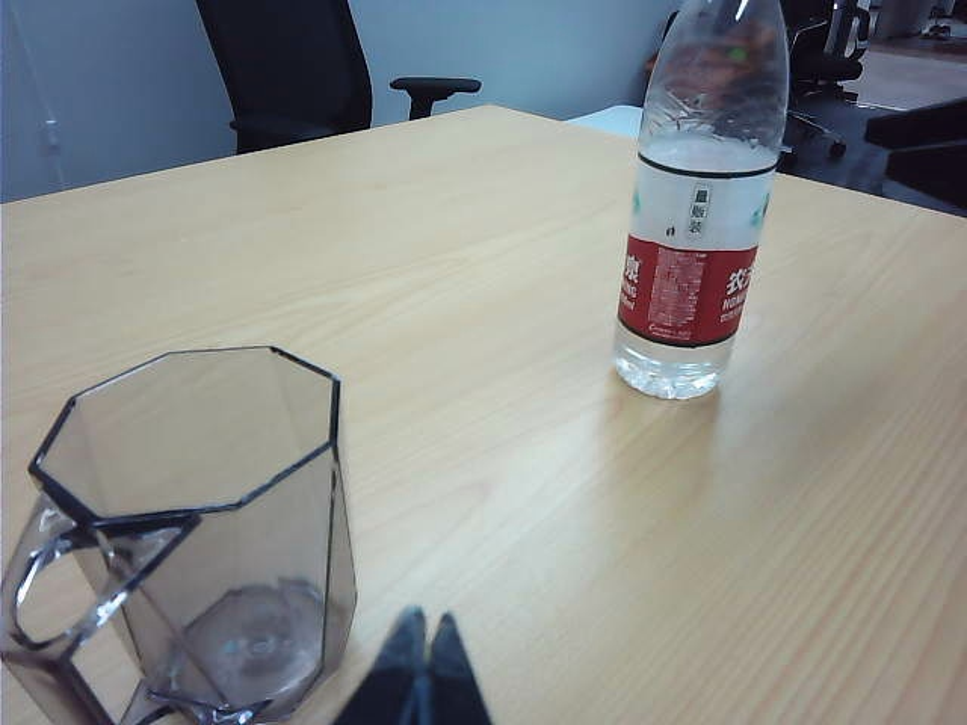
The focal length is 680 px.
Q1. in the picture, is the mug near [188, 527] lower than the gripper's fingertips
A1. no

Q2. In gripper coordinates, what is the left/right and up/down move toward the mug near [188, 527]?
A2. left: 6.3 centimeters / down: 3.2 centimeters

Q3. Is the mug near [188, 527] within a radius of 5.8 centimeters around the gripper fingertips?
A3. no

